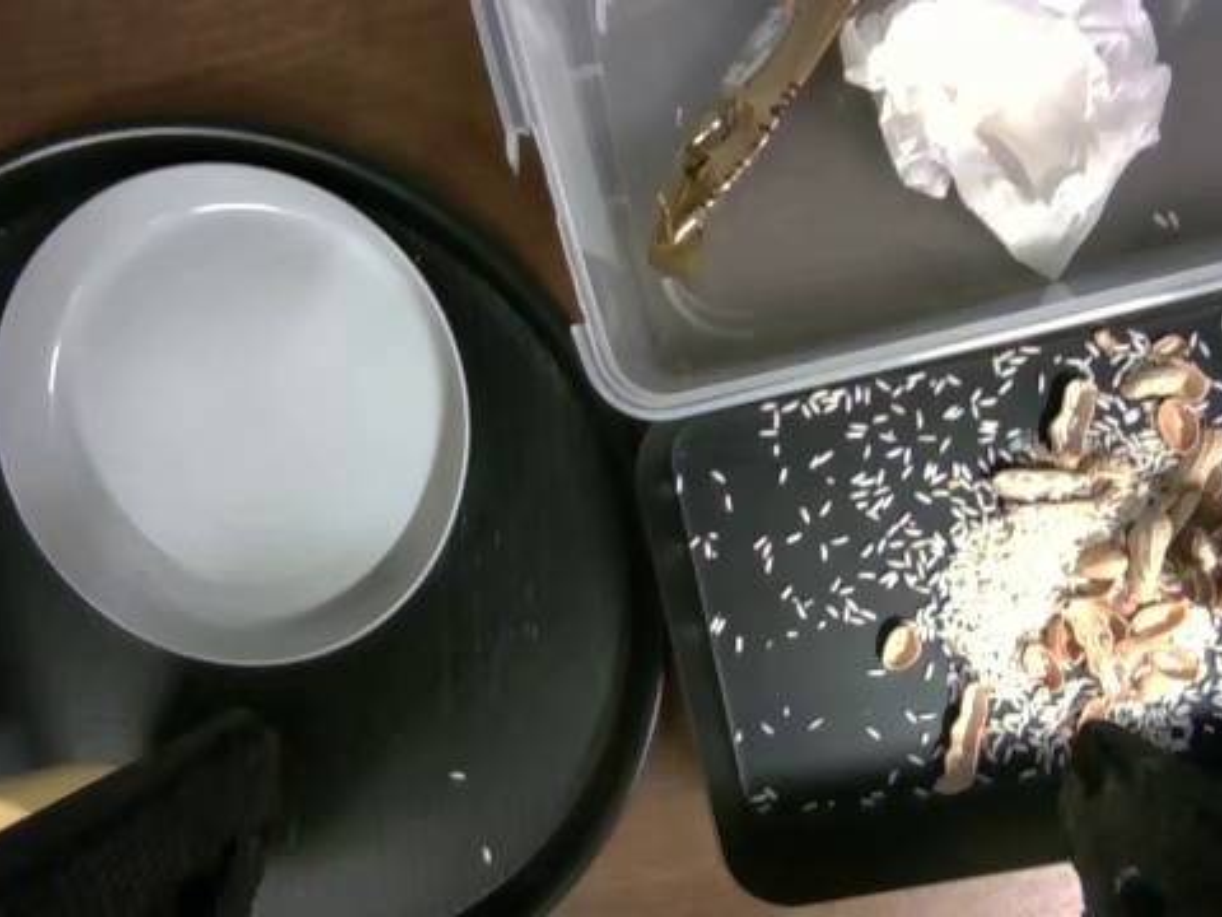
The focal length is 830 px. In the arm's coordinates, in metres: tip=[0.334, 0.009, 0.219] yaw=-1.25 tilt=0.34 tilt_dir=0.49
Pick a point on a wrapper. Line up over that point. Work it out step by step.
Wrapper: at (734, 128)
Spot straight below the gripper: (703, 490)
Offset right in the picture ≈ 0.010 m
Offset up in the picture ≈ 0.126 m
Picture right, in the arm's axes = (cos(yaw), sin(yaw)) = (cos(-1.25), sin(-1.25)) = (0.315, -0.949)
Picture up, in the arm's axes = (-sin(yaw), cos(yaw)) = (0.949, 0.315)
Move = offset right × picture right + offset up × picture up = 0.010 × (0.315, -0.949) + 0.126 × (0.949, 0.315) = (0.123, 0.030) m
Goal = tip + move = (0.334, 0.009) + (0.123, 0.030) = (0.457, 0.039) m
Distance to move = √(0.123² + 0.030²) = 0.127 m
Lined up before moving (within 0.02 m)? 0.127 ≥ 0.02, so no
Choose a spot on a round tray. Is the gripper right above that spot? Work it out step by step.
Round tray: at (469, 762)
Spot straight below the gripper: (703, 490)
Offset right in the picture ≈ -0.094 m
Offset up in the picture ≈ -0.114 m
Picture right, in the arm's axes = (cos(yaw), sin(yaw)) = (cos(-1.25), sin(-1.25)) = (0.315, -0.949)
Picture up, in the arm's axes = (-sin(yaw), cos(yaw)) = (0.949, 0.315)
Move = offset right × picture right + offset up × picture up = -0.094 × (0.315, -0.949) + (-0.114) × (0.949, 0.315) = (-0.138, 0.053) m
Goal = tip + move = (0.334, 0.009) + (-0.138, 0.053) = (0.196, 0.062) m
Distance to move = √((-0.138)² + 0.053²) = 0.148 m
Lined up (within 0.02 m)? 0.148 ≥ 0.02, so no
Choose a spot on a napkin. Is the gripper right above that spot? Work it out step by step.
Napkin: at (1006, 103)
Spot straight below the gripper: (703, 490)
Offset right in the picture ≈ 0.096 m
Offset up in the picture ≈ 0.129 m
Picture right, in the arm's axes = (cos(yaw), sin(yaw)) = (cos(-1.25), sin(-1.25)) = (0.315, -0.949)
Picture up, in the arm's axes = (-sin(yaw), cos(yaw)) = (0.949, 0.315)
Move = offset right × picture right + offset up × picture up = 0.096 × (0.315, -0.949) + 0.129 × (0.949, 0.315) = (0.153, -0.050) m
Goal = tip + move = (0.334, 0.009) + (0.153, -0.050) = (0.487, -0.041) m
Distance to move = √(0.153² + (-0.050)²) = 0.161 m
Lined up (within 0.02 m)? 0.161 ≥ 0.02, so no
